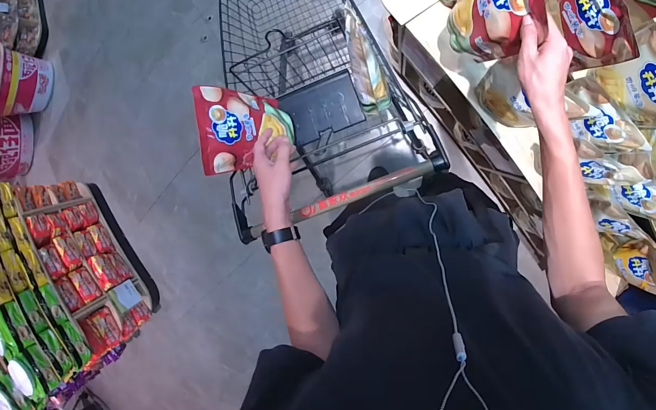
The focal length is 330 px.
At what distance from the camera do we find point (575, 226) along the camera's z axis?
1.055 ft

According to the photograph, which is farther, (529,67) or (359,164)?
(359,164)

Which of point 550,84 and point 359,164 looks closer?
point 550,84

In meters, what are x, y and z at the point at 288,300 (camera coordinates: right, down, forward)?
(-0.064, 0.144, 0.486)

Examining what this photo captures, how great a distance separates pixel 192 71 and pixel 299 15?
2.996 feet

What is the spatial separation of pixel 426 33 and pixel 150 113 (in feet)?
5.764

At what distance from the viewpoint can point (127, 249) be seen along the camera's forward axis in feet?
6.645

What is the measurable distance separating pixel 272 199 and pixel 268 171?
0.049m

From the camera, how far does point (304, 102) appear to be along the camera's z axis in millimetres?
856

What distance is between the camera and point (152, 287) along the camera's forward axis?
1.993 m

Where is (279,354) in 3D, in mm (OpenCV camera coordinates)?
(-69, 189, 389)

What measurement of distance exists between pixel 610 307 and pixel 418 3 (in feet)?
2.503

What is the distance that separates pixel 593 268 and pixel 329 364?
339 millimetres

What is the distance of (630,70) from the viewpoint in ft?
1.199

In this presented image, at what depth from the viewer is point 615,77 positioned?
0.413 metres

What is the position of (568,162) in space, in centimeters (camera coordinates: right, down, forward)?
(28.5, -4.7, 31.7)

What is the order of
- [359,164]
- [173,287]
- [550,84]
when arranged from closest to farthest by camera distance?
1. [550,84]
2. [359,164]
3. [173,287]

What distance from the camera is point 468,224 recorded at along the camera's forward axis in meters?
0.463

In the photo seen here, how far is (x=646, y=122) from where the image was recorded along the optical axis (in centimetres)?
41.3

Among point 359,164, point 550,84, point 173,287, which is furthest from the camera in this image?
point 173,287

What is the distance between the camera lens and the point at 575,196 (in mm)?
321

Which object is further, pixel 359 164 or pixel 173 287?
pixel 173 287

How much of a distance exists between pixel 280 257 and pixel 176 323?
2.001m
